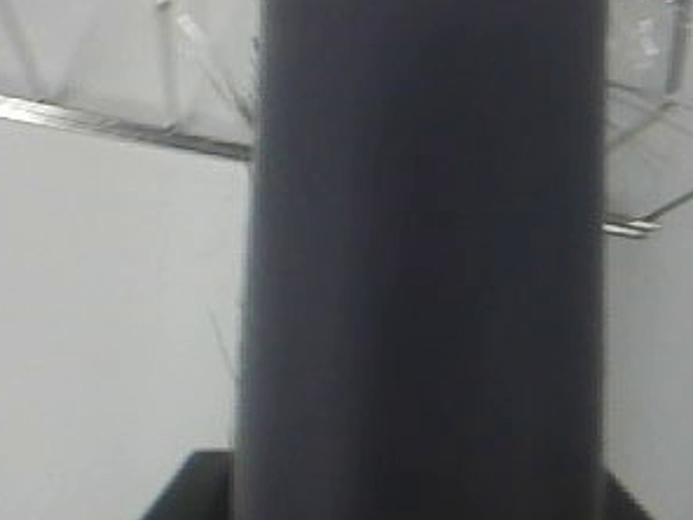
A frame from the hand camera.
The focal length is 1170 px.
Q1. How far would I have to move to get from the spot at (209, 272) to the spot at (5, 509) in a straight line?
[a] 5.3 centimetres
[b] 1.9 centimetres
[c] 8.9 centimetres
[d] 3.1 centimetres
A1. [c]

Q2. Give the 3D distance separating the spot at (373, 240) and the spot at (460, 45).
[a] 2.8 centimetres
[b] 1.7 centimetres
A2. [b]

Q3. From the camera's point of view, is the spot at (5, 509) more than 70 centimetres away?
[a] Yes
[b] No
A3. [b]

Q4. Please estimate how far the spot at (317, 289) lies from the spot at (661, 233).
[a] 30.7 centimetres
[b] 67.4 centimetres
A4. [a]

